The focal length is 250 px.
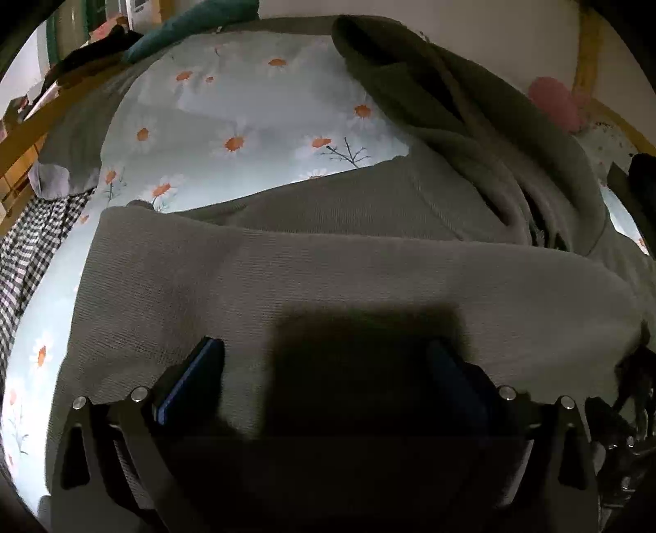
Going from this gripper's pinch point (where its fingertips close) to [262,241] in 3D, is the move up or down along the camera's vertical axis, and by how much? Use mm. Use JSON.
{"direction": "up", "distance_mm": 50}

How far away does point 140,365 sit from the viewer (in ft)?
0.310

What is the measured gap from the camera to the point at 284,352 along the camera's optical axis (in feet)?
0.355

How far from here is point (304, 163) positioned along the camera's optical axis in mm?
220

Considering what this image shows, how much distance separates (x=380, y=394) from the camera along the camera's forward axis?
10.1 cm

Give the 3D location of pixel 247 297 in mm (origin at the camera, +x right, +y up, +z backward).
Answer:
(-37, -12, -115)

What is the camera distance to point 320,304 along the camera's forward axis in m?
0.113

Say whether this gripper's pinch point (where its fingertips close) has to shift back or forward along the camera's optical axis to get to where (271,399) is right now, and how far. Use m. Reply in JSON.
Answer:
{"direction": "back", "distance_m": 0.031}

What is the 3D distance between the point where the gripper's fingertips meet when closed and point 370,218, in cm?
8.6

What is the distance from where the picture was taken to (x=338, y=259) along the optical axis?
0.120 meters

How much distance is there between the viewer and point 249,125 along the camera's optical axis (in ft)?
0.745

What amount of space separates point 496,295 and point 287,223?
0.444ft

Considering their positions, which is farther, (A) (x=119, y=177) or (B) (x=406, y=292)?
(A) (x=119, y=177)

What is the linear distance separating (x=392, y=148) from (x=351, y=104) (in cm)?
7.4

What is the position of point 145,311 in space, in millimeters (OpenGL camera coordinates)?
(-92, -20, -104)

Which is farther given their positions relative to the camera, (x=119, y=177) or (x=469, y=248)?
(x=119, y=177)

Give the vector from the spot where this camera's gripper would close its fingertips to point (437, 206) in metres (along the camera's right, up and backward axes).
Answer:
(0.089, 0.085, -0.045)

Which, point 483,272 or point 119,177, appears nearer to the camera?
point 483,272

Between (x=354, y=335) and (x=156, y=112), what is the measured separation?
33.3 cm

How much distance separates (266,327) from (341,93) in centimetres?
27.0

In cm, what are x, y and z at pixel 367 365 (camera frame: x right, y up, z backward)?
(2.0, -4.3, -10.6)

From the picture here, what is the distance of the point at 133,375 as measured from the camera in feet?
0.297

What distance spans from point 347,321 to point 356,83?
285 mm

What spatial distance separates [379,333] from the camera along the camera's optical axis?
4.34 inches

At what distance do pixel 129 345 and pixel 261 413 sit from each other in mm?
77
